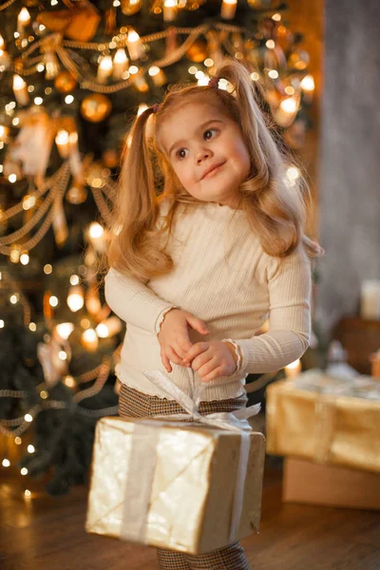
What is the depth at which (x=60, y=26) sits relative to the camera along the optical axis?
2.23 meters

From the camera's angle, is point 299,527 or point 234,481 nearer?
point 234,481

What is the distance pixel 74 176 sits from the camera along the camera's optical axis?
2.43m

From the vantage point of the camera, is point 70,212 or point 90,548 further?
point 70,212

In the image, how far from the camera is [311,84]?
2.83 metres

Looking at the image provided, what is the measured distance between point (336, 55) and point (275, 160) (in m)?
2.13

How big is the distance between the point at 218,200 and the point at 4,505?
1.44 meters

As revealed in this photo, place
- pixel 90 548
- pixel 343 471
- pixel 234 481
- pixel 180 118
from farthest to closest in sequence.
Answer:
pixel 343 471 → pixel 90 548 → pixel 180 118 → pixel 234 481

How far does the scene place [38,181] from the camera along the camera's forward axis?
2365 mm

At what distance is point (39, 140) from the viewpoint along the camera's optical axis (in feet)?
7.65

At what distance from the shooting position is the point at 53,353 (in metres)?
2.43

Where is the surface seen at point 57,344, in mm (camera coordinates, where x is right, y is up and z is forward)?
(-460, -206, 2441)

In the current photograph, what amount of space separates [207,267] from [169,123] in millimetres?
256

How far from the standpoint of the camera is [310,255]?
50.8 inches

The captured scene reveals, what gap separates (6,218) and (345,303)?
1.72 m

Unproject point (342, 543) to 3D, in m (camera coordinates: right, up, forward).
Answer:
(0.44, -0.75, 2.04)

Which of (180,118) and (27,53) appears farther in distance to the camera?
(27,53)

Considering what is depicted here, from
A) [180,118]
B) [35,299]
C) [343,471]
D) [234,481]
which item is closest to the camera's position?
[234,481]

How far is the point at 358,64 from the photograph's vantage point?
133 inches

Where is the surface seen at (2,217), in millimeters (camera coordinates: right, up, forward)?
(-636, 230, 2383)

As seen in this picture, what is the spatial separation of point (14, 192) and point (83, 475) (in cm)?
100

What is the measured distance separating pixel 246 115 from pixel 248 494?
637 mm

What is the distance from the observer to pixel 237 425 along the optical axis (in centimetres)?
109
